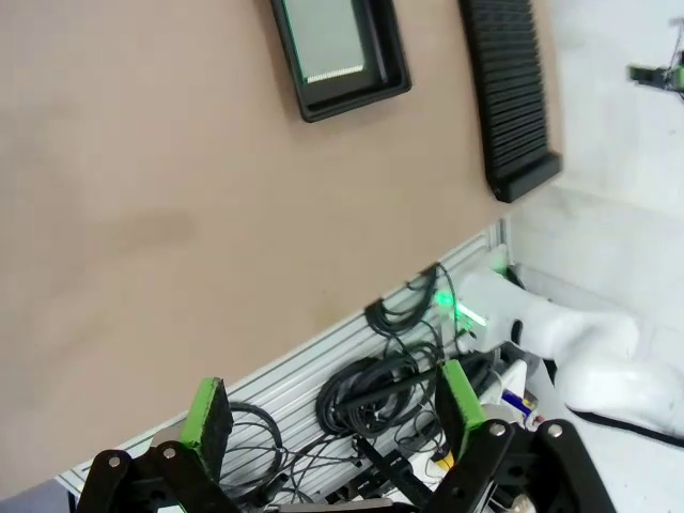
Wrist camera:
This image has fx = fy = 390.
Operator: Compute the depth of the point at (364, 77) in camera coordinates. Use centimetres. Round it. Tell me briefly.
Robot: In this image, the depth of the point at (364, 77) is roughly 39 centimetres.
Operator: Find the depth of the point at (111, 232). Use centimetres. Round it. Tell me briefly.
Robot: In camera coordinates, the point at (111, 232) has a depth of 30 centimetres.
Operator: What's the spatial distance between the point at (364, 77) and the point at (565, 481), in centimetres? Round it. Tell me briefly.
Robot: The point at (565, 481) lies at a distance from the point at (364, 77) of about 40 centimetres.
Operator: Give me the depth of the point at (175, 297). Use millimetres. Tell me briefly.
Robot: The camera sees the point at (175, 297) at a depth of 350 millimetres.
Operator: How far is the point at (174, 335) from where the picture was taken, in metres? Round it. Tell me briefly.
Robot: The range from the camera to the point at (174, 335) is 0.36 metres.
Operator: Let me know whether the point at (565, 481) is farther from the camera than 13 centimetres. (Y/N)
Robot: N
